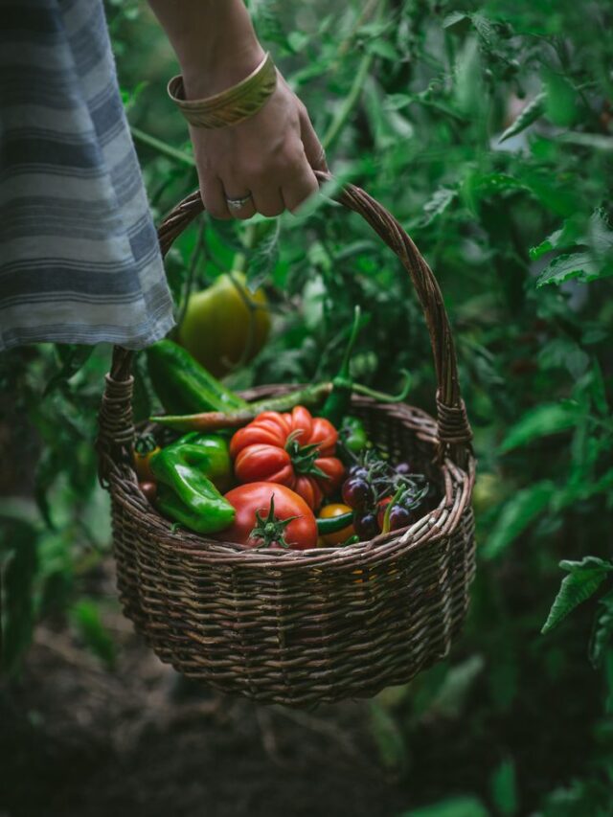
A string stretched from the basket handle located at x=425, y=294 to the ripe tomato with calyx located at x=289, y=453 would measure 6.8in.
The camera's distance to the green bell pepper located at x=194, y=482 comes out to 31.9in.
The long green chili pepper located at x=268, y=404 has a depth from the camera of 37.1in.
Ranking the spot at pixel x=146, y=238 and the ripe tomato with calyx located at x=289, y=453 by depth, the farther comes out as the ripe tomato with calyx located at x=289, y=453.
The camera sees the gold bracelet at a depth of 27.9in.
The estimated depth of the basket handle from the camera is 30.3in.
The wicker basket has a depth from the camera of 29.0in.
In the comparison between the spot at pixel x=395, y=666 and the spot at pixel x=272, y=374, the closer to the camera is the spot at pixel x=395, y=666.
